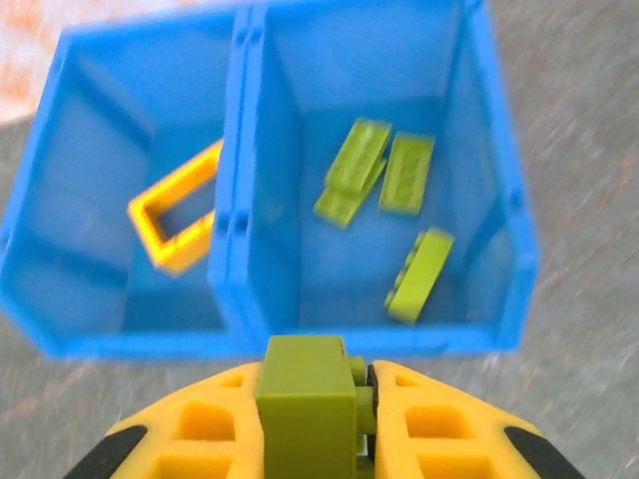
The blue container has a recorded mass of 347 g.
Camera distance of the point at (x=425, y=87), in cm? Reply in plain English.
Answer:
About 33 centimeters from the camera.
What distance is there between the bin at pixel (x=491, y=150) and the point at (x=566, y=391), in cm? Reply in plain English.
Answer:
roughly 17 centimeters
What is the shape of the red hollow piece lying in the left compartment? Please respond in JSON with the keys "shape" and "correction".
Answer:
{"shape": "rectangular frame with an open side", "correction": "The hollow piece in the left compartment is yellow-orange, not red."}
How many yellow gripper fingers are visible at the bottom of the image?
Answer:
Two fingers
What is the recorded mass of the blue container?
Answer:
The recorded mass of the blue container is 347 g.
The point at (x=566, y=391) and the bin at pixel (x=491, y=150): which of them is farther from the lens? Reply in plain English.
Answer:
The point at (x=566, y=391), it's more distant.
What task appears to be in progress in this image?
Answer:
Sorting toy blocks into bins
